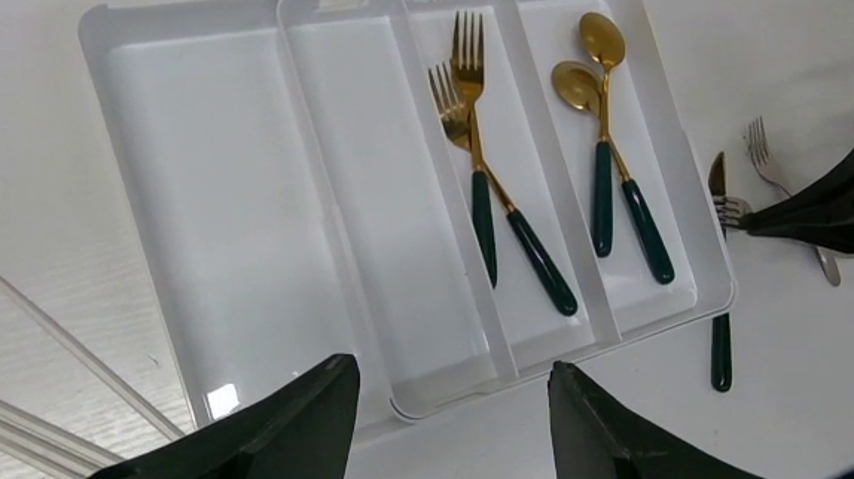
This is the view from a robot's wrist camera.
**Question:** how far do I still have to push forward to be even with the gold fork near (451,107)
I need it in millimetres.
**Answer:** 279 millimetres.

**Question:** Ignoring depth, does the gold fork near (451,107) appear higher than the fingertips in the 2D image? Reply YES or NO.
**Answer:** YES.

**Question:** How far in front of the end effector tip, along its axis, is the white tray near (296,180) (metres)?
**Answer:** 0.212 metres.

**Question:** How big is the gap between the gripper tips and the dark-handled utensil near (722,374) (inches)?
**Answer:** 14.6 inches.

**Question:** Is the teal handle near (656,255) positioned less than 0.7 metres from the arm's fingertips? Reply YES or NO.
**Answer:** YES.

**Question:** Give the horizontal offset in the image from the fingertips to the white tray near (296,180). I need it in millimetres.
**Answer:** Left 107 millimetres.

